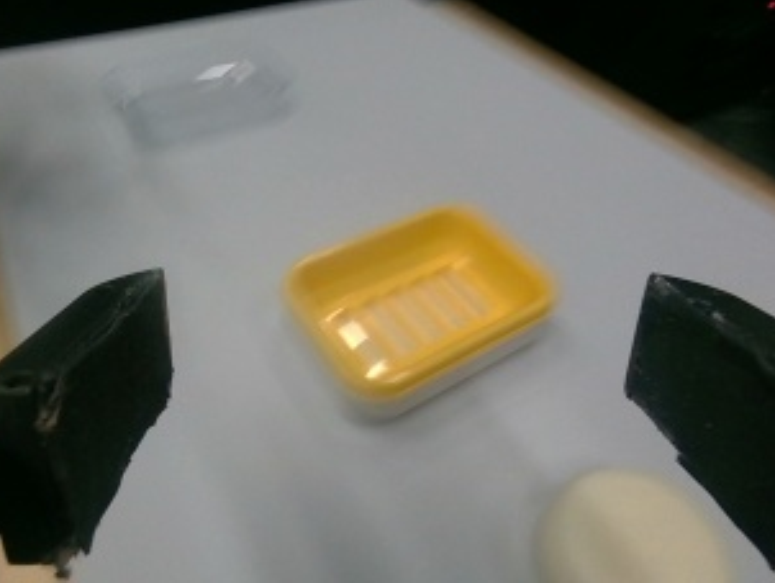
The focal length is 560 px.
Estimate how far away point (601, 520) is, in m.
0.209
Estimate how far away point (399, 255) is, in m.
0.328
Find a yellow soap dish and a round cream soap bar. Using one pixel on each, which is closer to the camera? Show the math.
Yellow soap dish: at (419, 306), depth ≈ 31.6 cm
Round cream soap bar: at (630, 530), depth ≈ 20.4 cm
Compare the depths: 20.4 < 31.6
Closer: round cream soap bar
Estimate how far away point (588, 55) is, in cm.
102.8
